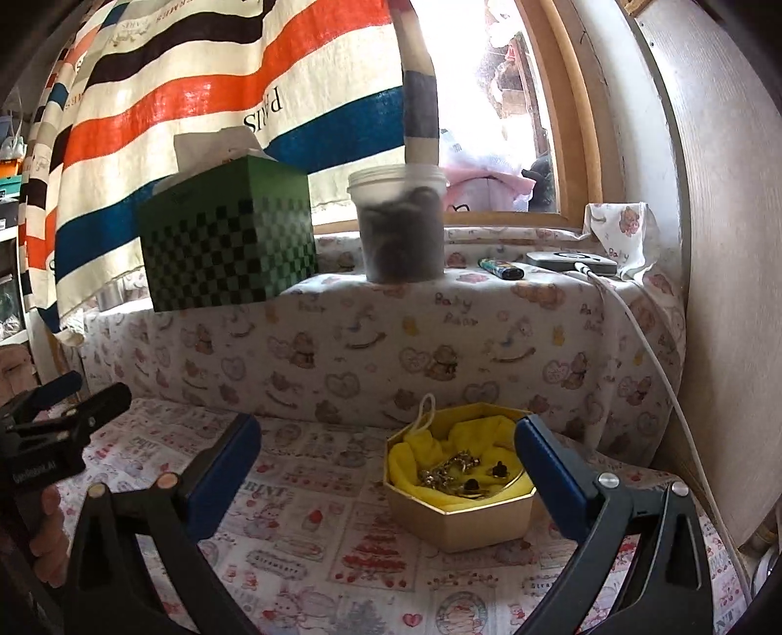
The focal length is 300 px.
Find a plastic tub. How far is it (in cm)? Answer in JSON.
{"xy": [397, 201], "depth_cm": 23.9}
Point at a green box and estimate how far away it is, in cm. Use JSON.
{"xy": [229, 234], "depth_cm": 22.7}
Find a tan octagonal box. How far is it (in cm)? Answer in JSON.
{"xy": [463, 530], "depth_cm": 13.8}
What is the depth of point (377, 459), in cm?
24.9
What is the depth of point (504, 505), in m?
0.133
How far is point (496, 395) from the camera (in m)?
0.265
